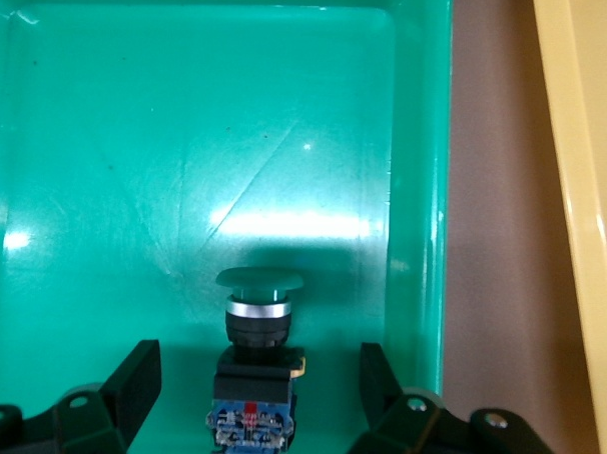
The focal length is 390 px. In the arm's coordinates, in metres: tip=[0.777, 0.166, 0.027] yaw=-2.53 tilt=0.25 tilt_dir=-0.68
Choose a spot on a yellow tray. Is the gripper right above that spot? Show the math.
Yellow tray: pixel (565, 51)
Spot straight below the gripper: (263, 356)
Error right in the image ≈ 0.132 m
Error up in the image ≈ 0.129 m
Image right, in the arm's axes = (cos(yaw), sin(yaw)) = (cos(-2.53), sin(-2.53)) = (-0.819, -0.574)
Image up, in the arm's axes = (-sin(yaw), cos(yaw)) = (0.574, -0.819)
Move = error right × image right + error up × image up = 0.132 × (-0.819, -0.574) + 0.129 × (0.574, -0.819) = (-0.034, -0.181) m
New position = tip + move = (0.777, 0.166) + (-0.034, -0.181) = (0.743, -0.015) m
Length of the move = √((-0.034)² + (-0.181)²) = 0.184 m
Lined up (within 0.02 m)? 0.184 ≥ 0.02, so no
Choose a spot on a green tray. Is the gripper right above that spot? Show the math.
Green tray: pixel (173, 129)
Spot straight below the gripper: (263, 356)
Error right in the image ≈ -0.050 m
Error up in the image ≈ 0.110 m
Image right, in the arm's axes = (cos(yaw), sin(yaw)) = (cos(-2.53), sin(-2.53)) = (-0.819, -0.574)
Image up, in the arm's axes = (-sin(yaw), cos(yaw)) = (0.574, -0.819)
Move = error right × image right + error up × image up = -0.050 × (-0.819, -0.574) + 0.110 × (0.574, -0.819) = (0.104, -0.061) m
New position = tip + move = (0.777, 0.166) + (0.104, -0.061) = (0.881, 0.105) m
Length of the move = √(0.104² + (-0.061)²) = 0.121 m
Lined up (within 0.02 m)? 0.121 ≥ 0.02, so no
